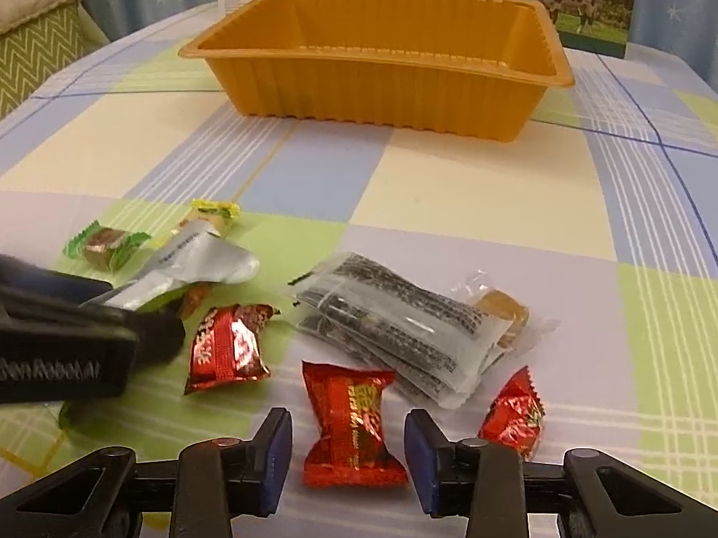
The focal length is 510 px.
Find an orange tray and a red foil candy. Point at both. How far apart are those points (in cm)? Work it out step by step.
Orange tray: at (410, 69), depth ≈ 29.6 cm
Red foil candy: at (350, 452), depth ≈ 14.5 cm
Offset across the image ≈ 19.5 cm
Depth offset = 29.6 − 14.5 = 15.1 cm
Distance = √(offset across the image² + depth offset²) = √(19.5² + 15.1²) = 24.7 cm
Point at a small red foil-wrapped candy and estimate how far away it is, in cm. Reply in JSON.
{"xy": [515, 416], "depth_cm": 15.8}
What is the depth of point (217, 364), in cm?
18.3
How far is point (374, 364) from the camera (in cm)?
19.1
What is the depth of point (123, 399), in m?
0.19
